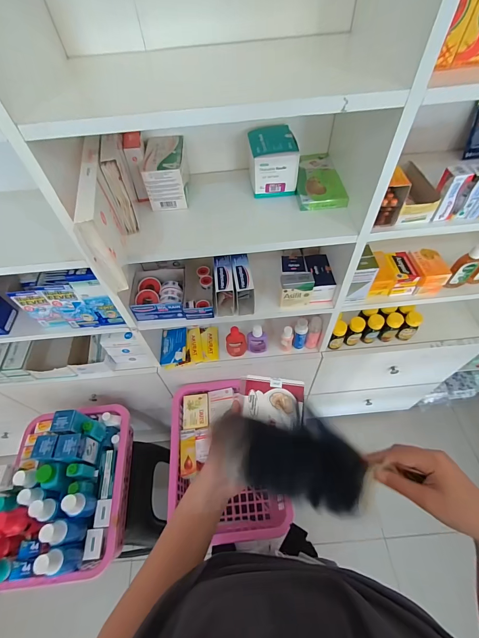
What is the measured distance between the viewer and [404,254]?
0.719 metres

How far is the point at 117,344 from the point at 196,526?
0.553m

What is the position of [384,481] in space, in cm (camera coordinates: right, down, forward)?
(17.0, 19.0, 35.1)

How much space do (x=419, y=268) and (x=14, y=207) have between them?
43.70 inches

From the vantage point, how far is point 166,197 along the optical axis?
579 mm

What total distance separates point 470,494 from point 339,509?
0.139 meters

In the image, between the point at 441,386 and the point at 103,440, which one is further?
the point at 441,386

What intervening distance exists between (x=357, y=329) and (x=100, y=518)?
83.8cm

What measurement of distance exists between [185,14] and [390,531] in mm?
1576

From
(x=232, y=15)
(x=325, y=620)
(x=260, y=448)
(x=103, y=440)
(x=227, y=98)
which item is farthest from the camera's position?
(x=103, y=440)

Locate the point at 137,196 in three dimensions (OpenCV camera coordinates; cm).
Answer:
(-20.8, -24.9, 61.1)

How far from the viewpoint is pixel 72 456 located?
75.0 cm

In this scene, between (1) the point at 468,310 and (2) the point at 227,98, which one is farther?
(1) the point at 468,310

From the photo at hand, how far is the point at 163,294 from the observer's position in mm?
692

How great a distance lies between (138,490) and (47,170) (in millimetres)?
899

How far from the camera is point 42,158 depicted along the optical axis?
40.2 cm

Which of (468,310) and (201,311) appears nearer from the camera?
(201,311)

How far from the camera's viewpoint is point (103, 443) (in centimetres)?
87.7

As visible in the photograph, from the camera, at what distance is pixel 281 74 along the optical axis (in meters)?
0.542

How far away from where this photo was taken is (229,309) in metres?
0.719

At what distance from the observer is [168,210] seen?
0.607 metres

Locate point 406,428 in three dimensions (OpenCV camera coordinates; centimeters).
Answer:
(75.4, 49.5, 135.1)

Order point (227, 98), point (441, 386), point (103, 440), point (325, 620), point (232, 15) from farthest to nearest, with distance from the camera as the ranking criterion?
point (441, 386) > point (103, 440) > point (227, 98) > point (232, 15) > point (325, 620)
